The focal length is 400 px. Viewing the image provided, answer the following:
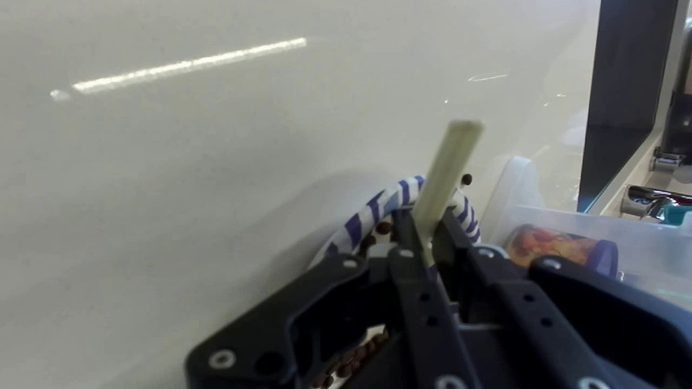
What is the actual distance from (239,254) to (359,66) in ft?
0.33

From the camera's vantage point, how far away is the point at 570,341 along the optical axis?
81 millimetres

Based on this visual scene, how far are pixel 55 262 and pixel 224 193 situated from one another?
0.183 feet

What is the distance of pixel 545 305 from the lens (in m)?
0.10

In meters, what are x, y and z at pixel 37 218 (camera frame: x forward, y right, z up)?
(0.112, -0.088, -0.006)

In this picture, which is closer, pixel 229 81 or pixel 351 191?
pixel 229 81

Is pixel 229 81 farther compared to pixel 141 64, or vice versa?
pixel 229 81

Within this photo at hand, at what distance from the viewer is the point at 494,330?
0.10 meters

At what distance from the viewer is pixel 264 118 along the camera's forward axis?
0.16m

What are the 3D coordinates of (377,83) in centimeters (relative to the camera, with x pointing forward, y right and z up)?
(19.5, 1.4, 5.6)

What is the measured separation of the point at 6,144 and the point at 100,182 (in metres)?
0.02

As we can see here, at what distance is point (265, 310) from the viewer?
0.10m

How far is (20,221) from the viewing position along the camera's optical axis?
0.11m

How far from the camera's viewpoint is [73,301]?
0.12 meters

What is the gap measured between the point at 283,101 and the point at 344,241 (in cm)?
6.9

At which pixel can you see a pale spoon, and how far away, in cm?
(450, 168), 14.9 cm

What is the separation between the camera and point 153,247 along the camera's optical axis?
0.14 meters

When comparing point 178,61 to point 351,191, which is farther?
point 351,191
